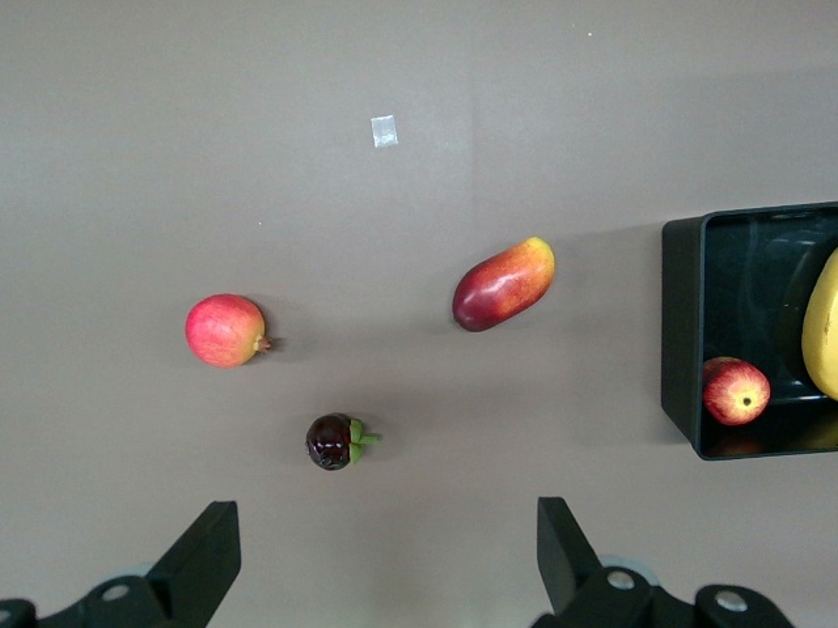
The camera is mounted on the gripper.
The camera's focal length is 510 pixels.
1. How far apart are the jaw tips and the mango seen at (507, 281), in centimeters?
36.4
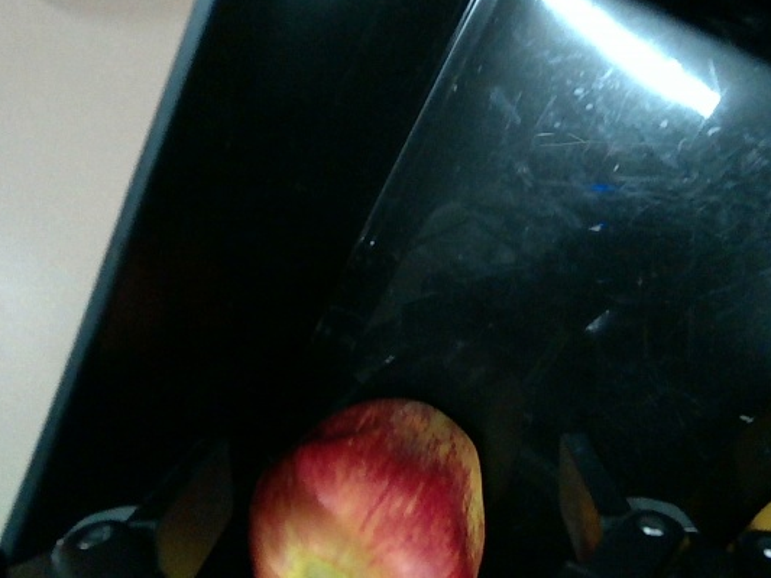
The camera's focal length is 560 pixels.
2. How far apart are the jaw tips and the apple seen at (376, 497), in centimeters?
1.8
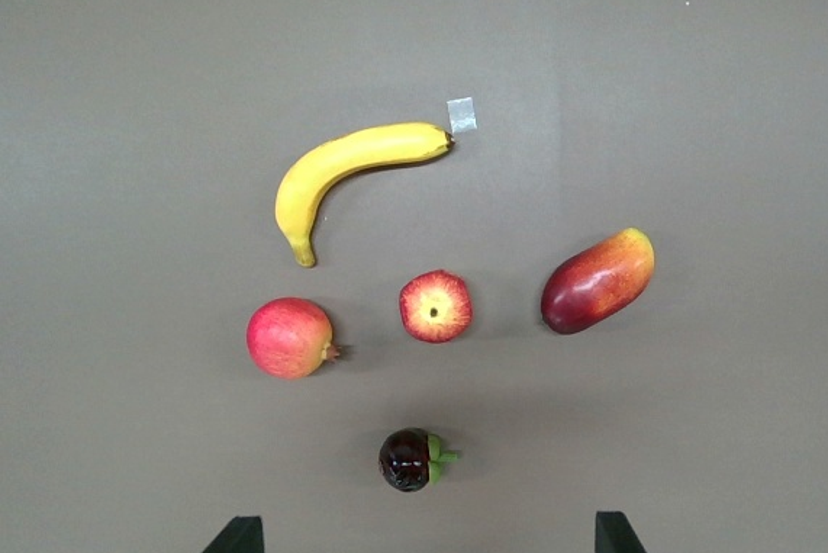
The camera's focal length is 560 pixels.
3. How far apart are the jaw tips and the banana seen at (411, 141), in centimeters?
40.9
